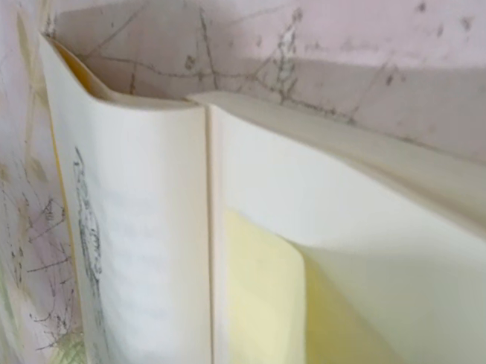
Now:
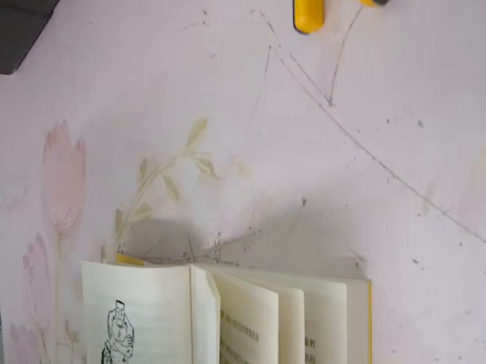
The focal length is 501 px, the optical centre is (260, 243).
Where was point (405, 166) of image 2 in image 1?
out of view
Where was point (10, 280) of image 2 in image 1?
out of view
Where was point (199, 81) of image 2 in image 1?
out of view
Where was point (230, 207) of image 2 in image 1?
out of view
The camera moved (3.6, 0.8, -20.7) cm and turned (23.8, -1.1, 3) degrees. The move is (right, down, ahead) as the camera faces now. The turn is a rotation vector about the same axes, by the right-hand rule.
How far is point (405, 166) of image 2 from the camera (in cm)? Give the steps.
In image 1: out of view, so can't triangulate
Depth by eye: about 22.6 cm
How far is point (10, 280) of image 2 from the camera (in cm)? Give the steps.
In image 1: out of view, so can't triangulate
Depth by eye: about 65.5 cm
